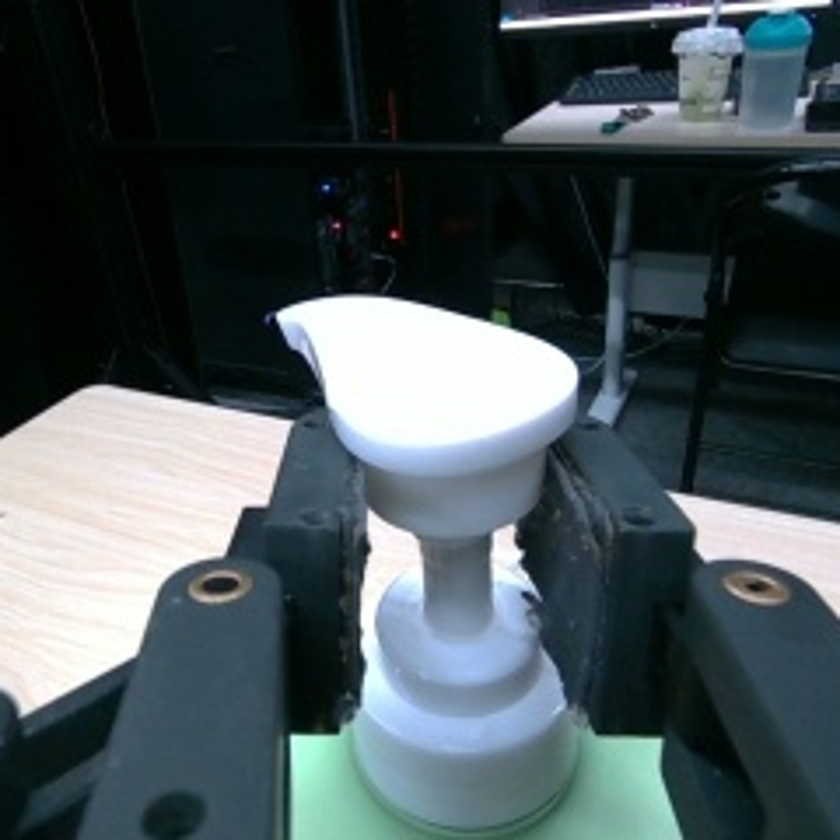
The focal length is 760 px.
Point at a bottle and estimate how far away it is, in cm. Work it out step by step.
Pixel: (782, 36)
Opposite edges: (742, 64), (801, 73)
Span in the image = √((801 - 742)² + (73 - 64)²) = 60 px
Actual span ≈ 8.2 cm
Depth = focal length × actual span / span in the image = 760 × 8.2 / 60 = 103.9 cm
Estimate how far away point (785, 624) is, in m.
0.064
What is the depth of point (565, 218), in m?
2.119
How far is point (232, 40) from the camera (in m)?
1.547
